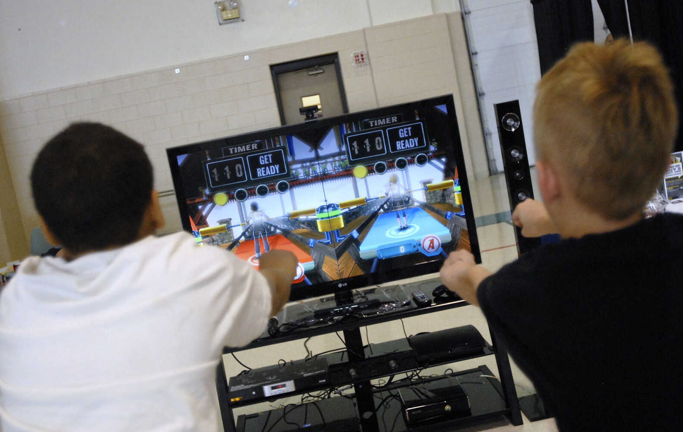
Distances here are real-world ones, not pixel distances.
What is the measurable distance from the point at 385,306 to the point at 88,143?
1.55 metres

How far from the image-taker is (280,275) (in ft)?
3.64

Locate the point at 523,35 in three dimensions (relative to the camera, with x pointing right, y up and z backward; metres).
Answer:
(2.76, 2.74, -7.98)

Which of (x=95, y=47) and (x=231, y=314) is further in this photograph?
(x=95, y=47)

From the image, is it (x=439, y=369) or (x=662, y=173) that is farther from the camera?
(x=439, y=369)

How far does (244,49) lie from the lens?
7.37 meters

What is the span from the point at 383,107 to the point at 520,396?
4.78 feet

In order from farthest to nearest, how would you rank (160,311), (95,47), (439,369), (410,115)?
(95,47)
(439,369)
(410,115)
(160,311)

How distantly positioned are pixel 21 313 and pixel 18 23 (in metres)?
7.90

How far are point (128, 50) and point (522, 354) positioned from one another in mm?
7608

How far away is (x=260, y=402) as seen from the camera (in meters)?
2.50

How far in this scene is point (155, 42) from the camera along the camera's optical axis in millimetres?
7270

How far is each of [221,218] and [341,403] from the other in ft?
3.32

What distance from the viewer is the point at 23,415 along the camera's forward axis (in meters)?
0.82

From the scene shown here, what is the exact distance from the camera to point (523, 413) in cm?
231

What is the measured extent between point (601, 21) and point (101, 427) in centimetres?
849

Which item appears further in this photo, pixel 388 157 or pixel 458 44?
pixel 458 44

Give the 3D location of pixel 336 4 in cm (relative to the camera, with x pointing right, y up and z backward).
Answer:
(-7, 296, -737)

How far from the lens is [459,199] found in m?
2.29

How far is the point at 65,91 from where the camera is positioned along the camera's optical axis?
286 inches

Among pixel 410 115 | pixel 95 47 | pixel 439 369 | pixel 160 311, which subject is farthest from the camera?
pixel 95 47

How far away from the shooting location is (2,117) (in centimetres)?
726

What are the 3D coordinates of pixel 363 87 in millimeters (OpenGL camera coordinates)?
(308, 1828, -7486)
